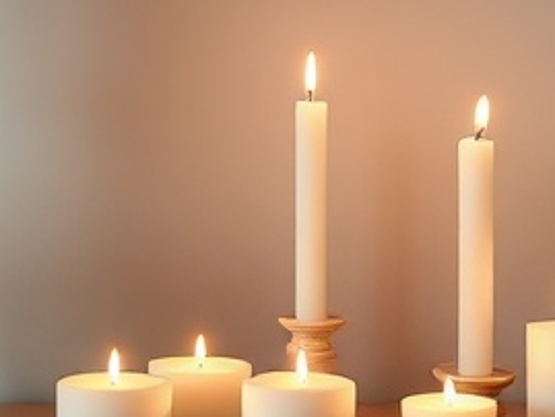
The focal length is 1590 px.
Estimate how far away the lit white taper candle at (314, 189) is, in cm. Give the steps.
Edge pixels: (312, 53), (310, 325)
Physical size: about 18.2 cm
Size in the image = sqrt((312 - 310)^2 + (325 - 53)^2) = 272 px
Depth = focal length * physical size / size in the image = 1590 * 18.2 / 272 = 106.4 cm
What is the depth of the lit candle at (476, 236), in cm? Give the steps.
Edge pixels: (476, 103), (476, 379)
Physical size: about 17.8 cm
Size in the image = 379 - 103 = 276 px
Depth = focal length * physical size / size in the image = 1590 * 17.8 / 276 = 102.5 cm
